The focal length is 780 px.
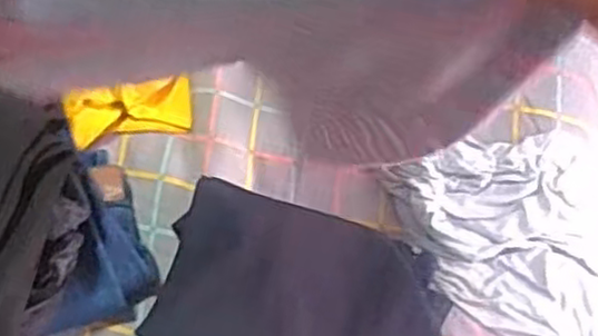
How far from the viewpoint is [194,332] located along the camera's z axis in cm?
72.9

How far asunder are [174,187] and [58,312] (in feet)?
0.573

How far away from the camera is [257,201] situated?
74.2 centimetres

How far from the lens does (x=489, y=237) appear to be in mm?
824

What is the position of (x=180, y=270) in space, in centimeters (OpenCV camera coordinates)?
(-11.4, 9.9, 74.5)

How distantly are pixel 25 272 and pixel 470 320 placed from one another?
17.16 inches

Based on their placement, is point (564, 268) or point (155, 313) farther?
point (564, 268)

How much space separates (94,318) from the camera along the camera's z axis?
713 mm

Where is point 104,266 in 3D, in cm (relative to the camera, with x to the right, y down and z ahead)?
(-18.2, 9.2, 72.0)

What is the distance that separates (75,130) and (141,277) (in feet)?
0.574

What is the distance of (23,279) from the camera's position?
65.2 centimetres

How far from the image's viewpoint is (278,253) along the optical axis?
29.04 inches

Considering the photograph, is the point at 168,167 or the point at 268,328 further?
the point at 168,167

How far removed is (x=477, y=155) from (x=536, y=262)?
0.412ft

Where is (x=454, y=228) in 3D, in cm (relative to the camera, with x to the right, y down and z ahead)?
(16.0, 6.3, 82.1)

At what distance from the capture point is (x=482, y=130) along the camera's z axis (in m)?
0.864

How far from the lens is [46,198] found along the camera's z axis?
0.658m

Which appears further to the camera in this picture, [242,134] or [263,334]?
[242,134]

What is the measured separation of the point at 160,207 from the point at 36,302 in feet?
0.596

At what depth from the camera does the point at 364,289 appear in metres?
0.744

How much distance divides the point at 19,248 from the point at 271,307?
0.234 m
